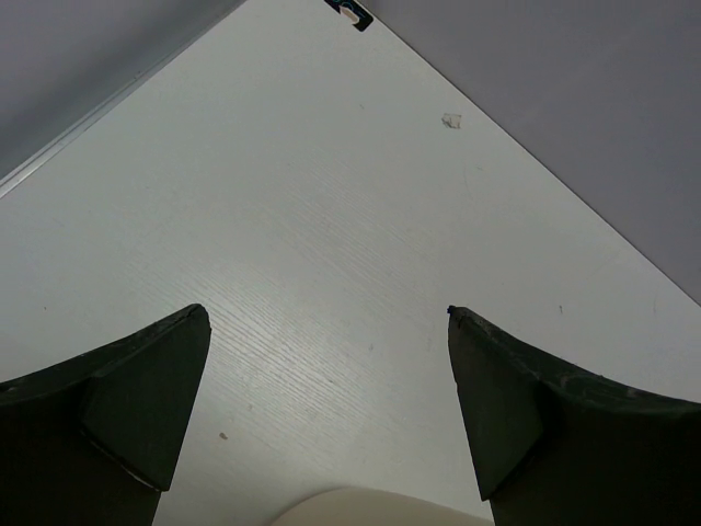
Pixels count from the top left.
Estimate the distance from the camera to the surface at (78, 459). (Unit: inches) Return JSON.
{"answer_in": 3.0}
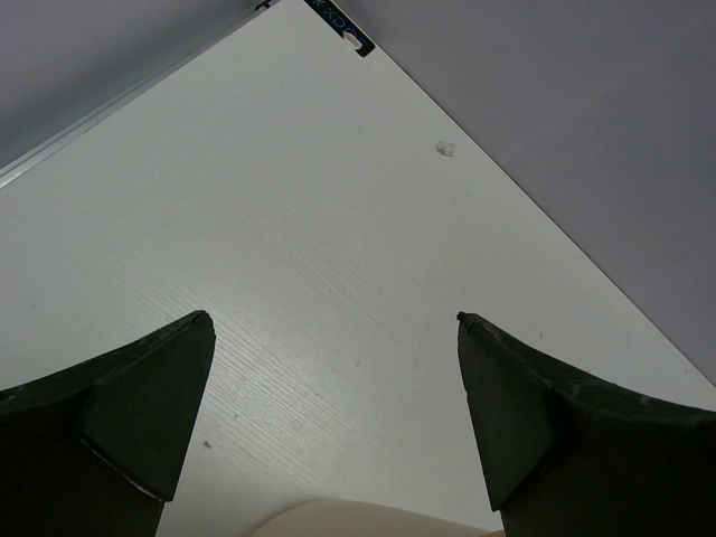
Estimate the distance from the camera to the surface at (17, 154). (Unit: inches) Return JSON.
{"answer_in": 14.2}
